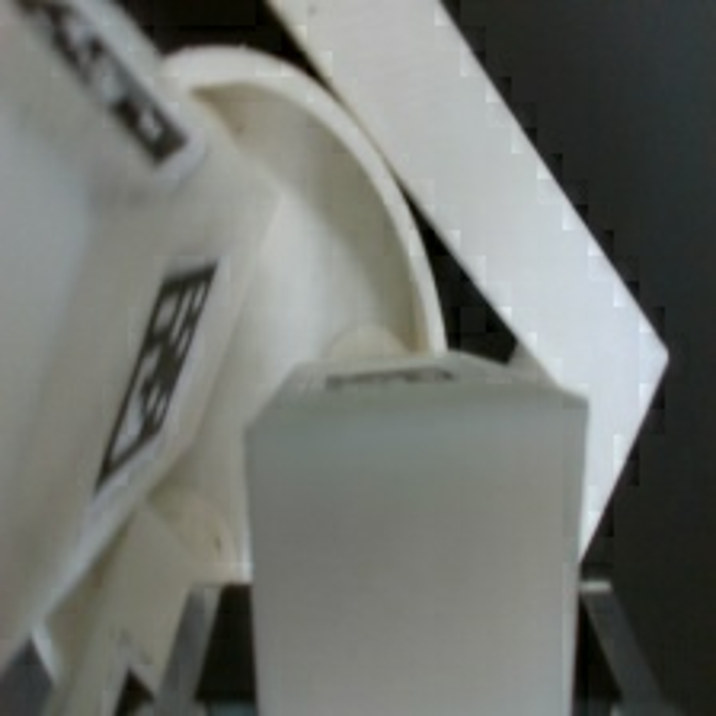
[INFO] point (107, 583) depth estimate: 5 in
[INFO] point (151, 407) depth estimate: 4 in
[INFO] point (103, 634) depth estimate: 5 in
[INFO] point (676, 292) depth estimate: 6 in
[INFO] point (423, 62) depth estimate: 4 in
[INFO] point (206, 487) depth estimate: 6 in
